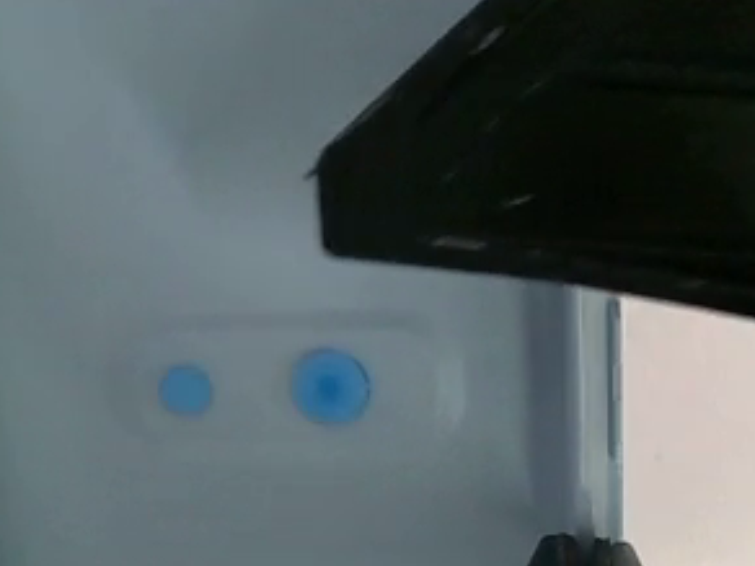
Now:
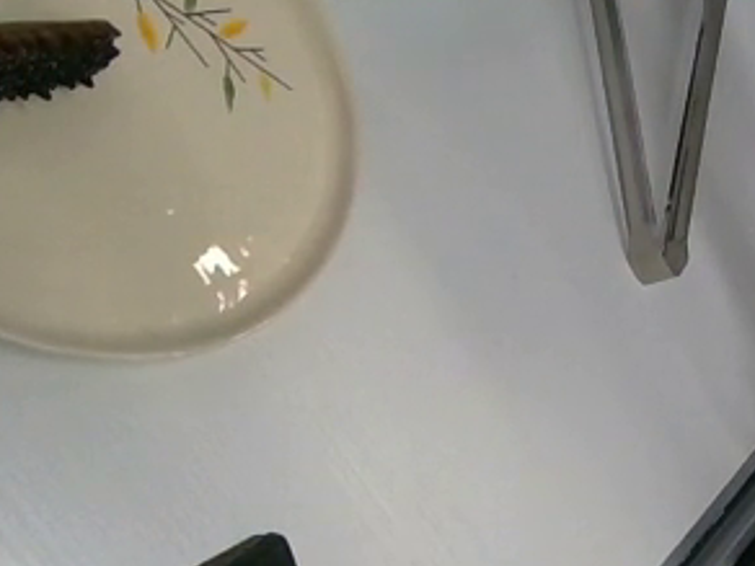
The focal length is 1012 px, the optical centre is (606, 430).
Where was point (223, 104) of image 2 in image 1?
out of view
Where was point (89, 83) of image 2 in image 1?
out of view
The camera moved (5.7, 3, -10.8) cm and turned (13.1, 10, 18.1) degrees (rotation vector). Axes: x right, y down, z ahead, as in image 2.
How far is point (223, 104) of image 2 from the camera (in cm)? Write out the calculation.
In image 1: out of view, so can't triangulate
Estimated depth: about 39.6 cm
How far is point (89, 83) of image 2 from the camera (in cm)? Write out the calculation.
In image 1: out of view, so can't triangulate
Estimated depth: about 34.8 cm
